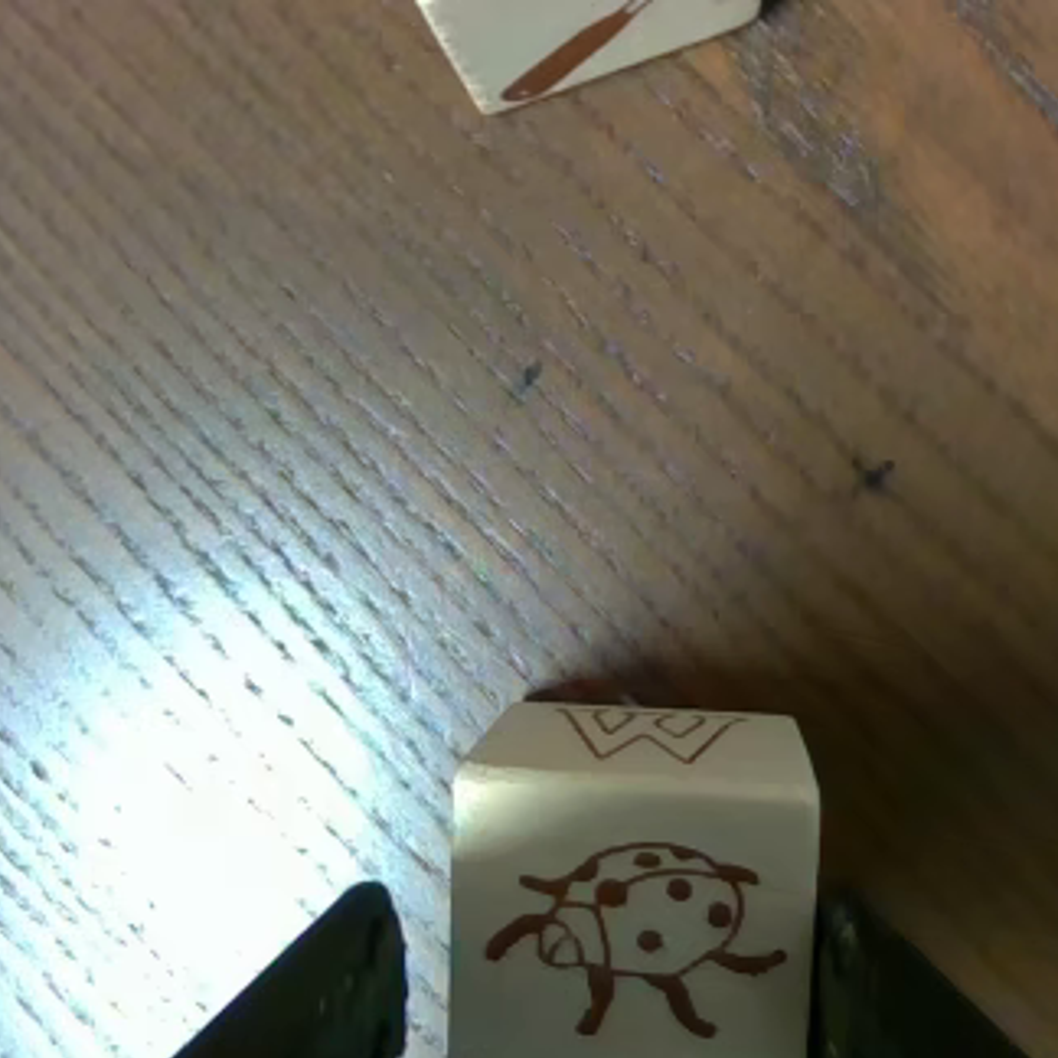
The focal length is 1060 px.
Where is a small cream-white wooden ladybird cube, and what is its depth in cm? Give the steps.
Pixel: (638, 827)
Opposite edges: (452, 906), (811, 923)
Size in pixels = sqrt((811 - 452)^2 + (923 - 906)^2) = 359 px
True size ≈ 3.0 cm
Distance from the camera = focal length * true size / size in pixels = 1060 * 3.0 / 359 = 8.9 cm
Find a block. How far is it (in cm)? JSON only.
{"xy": [507, 60], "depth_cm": 10.7}
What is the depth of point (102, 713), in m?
0.125
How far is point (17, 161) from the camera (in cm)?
12.0
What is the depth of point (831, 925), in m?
0.083
